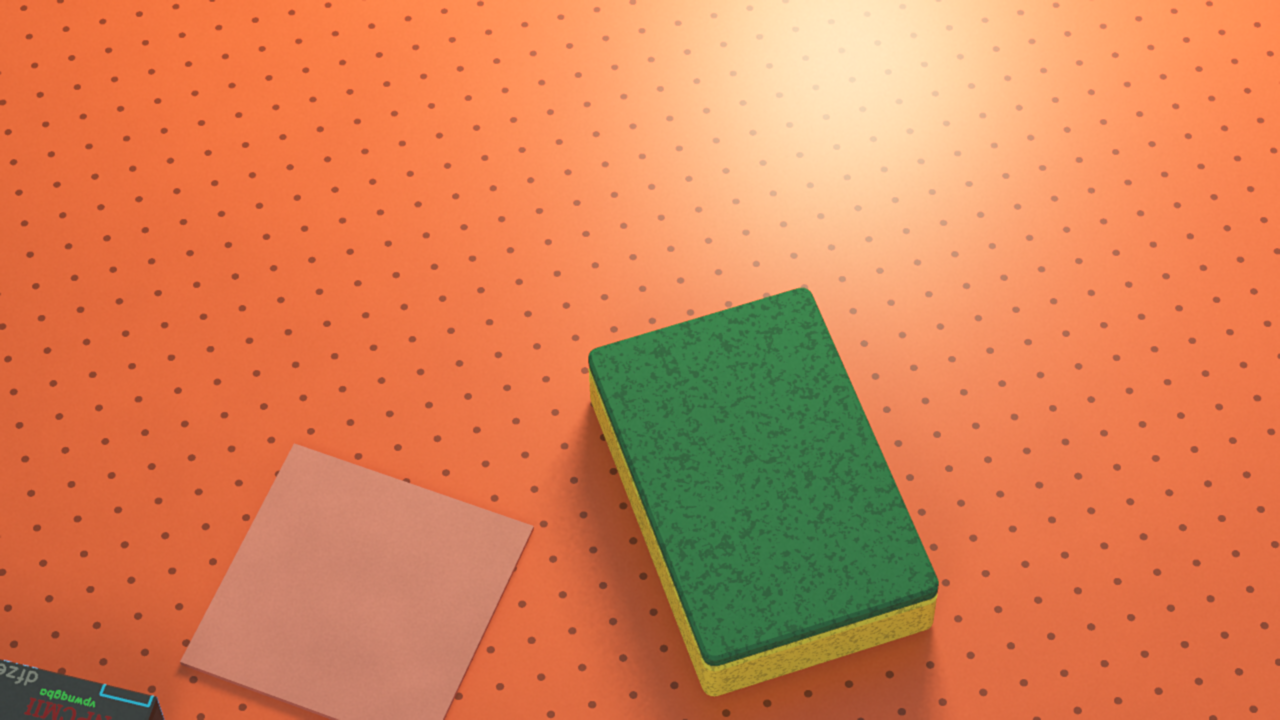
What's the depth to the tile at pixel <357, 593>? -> 93.0 cm
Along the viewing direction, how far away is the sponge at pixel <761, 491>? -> 91.8 cm
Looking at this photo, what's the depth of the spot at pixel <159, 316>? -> 98.4 cm
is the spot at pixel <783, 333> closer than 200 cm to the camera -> yes
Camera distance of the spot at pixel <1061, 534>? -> 93.9 cm
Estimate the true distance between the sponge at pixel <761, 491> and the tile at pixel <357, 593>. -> 12.3 cm
